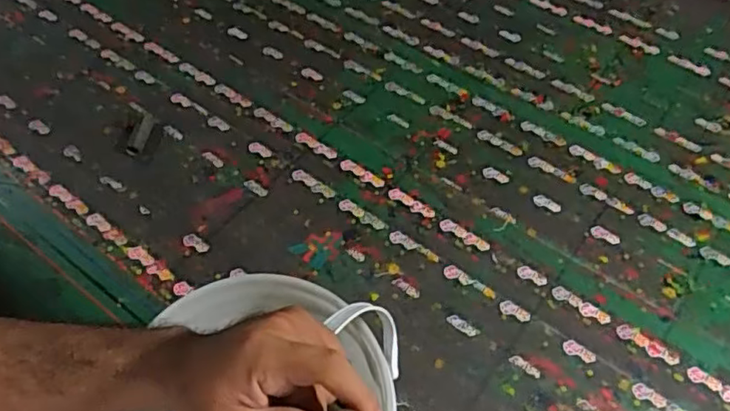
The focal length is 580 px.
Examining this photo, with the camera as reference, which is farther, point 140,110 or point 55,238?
point 140,110

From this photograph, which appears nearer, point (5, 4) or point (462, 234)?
point (462, 234)

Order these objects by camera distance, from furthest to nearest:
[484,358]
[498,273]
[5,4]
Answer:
1. [5,4]
2. [498,273]
3. [484,358]

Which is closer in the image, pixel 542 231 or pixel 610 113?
pixel 542 231

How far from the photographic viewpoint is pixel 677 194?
2.455ft

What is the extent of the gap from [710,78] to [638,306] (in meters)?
0.43

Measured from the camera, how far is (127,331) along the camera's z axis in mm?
385

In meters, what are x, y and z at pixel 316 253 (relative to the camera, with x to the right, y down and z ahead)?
(-0.057, 0.056, 0.690)

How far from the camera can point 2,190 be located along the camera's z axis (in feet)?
2.46

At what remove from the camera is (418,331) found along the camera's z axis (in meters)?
0.63

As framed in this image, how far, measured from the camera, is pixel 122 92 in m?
0.85

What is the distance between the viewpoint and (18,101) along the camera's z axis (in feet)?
2.77

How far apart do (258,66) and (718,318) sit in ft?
2.25

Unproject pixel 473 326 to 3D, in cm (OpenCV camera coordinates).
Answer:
(11.9, 13.2, 63.7)

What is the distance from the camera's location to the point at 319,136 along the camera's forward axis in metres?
0.80

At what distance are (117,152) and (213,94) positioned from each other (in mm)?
157

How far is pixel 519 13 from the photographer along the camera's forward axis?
3.183 ft

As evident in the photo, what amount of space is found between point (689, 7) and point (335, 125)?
0.66 metres

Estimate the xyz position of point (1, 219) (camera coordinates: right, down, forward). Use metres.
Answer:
(-0.447, 0.017, 0.718)

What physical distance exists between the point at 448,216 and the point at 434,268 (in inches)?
2.96

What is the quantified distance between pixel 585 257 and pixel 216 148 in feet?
1.60

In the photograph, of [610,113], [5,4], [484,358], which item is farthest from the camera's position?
[5,4]

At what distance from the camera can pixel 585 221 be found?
28.41 inches
